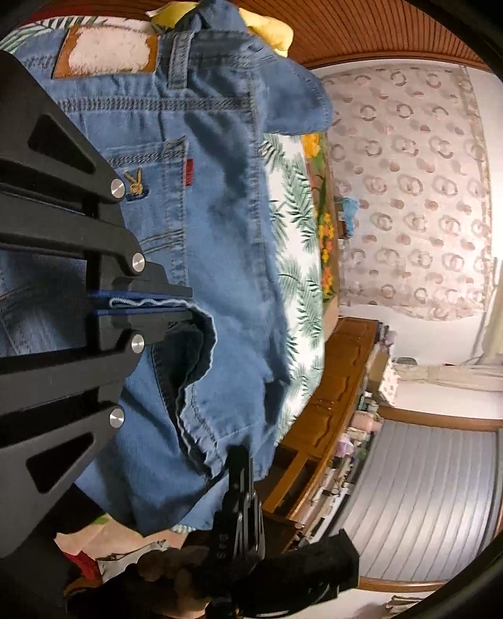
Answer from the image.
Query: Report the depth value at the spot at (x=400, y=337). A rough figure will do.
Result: From where the picture was taken, the spot at (x=400, y=337) is about 6 feet away.
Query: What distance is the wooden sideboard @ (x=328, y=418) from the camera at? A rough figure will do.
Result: The wooden sideboard @ (x=328, y=418) has a depth from the camera of 4 feet.
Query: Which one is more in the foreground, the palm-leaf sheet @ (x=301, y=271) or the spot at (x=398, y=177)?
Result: Comparing the palm-leaf sheet @ (x=301, y=271) and the spot at (x=398, y=177), the smaller distance from the camera belongs to the palm-leaf sheet @ (x=301, y=271).
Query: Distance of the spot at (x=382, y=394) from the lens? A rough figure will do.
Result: From where the picture was taken, the spot at (x=382, y=394) is about 5 feet away.
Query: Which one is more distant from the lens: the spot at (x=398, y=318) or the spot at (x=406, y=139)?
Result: Ranking the spot at (x=398, y=318) and the spot at (x=406, y=139) by depth, the farther comes out as the spot at (x=398, y=318).
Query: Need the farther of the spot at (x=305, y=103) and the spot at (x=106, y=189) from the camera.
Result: Comparing how far the spot at (x=305, y=103) and the spot at (x=106, y=189) are from the camera, the farther is the spot at (x=305, y=103).
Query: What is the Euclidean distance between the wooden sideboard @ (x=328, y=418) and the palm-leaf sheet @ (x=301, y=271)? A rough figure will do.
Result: distance from the wooden sideboard @ (x=328, y=418) to the palm-leaf sheet @ (x=301, y=271) is roughly 4 feet
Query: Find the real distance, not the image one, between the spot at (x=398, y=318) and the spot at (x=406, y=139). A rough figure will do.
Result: The 3D distance between the spot at (x=398, y=318) and the spot at (x=406, y=139) comes to 5 feet.
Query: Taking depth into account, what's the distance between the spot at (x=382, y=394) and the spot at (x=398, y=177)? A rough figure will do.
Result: The spot at (x=382, y=394) and the spot at (x=398, y=177) are 6 feet apart.
